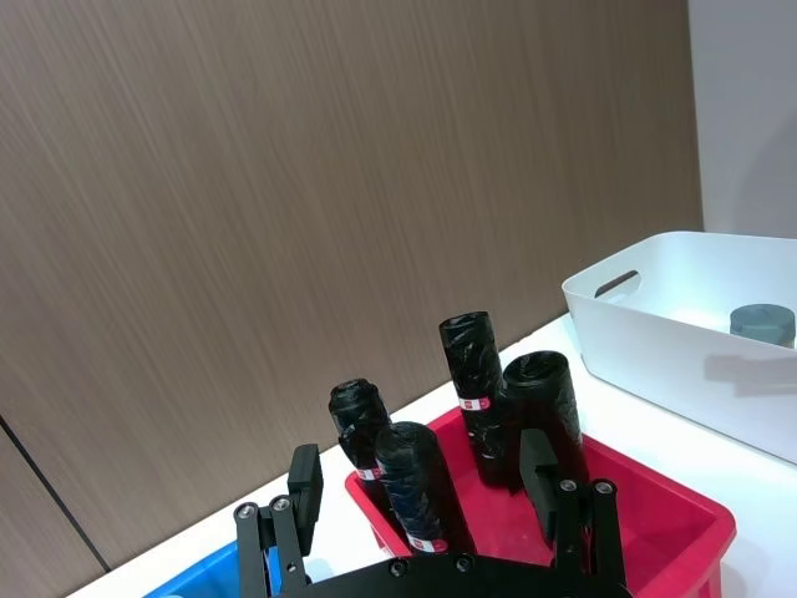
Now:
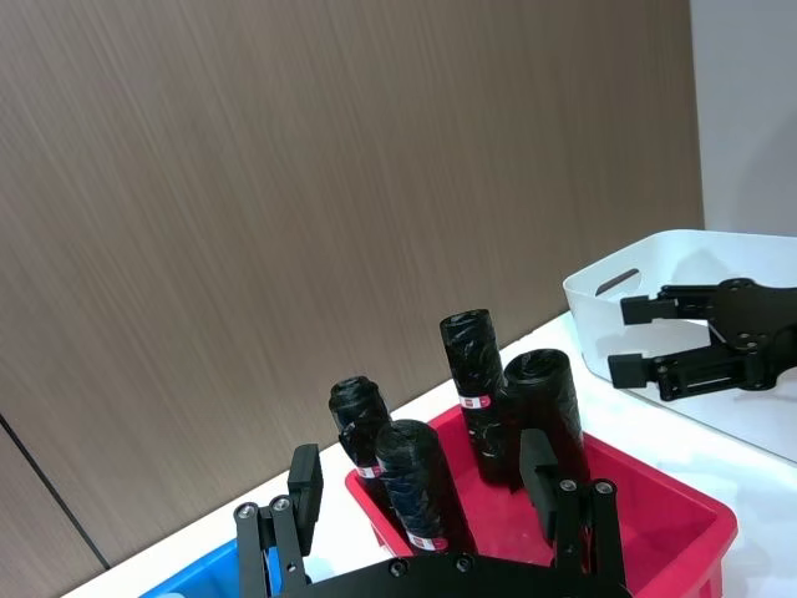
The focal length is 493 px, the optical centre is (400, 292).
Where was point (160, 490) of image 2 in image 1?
[160, 492]
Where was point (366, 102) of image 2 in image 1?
[366, 105]
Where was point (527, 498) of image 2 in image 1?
[527, 500]
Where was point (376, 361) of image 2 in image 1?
[376, 364]
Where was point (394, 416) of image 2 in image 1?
[393, 418]
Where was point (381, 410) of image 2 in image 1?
[381, 412]
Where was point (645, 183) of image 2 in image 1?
[644, 185]
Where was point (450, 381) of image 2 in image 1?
[449, 383]
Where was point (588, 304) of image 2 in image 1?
[587, 306]
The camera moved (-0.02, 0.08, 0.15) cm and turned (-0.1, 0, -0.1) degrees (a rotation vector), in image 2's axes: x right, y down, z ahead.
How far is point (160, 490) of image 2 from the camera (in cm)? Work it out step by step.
Same point in image 1: (160, 492)
Lens distortion: small
Without the rotation = (160, 492) rotated by (0.1, 0, 0.1) degrees = (160, 491)
Disparity in y = 491 - 490 = 1 px, too small to triangulate
Estimated depth ~ 51.7 cm
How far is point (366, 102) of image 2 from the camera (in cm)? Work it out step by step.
Same point in image 1: (366, 105)
Lens distortion: small
Without the rotation = (366, 105) rotated by (0.1, 0, 0.1) degrees = (366, 104)
Disparity in y = 104 - 102 = 2 px, too small to triangulate
Estimated depth ~ 54.9 cm
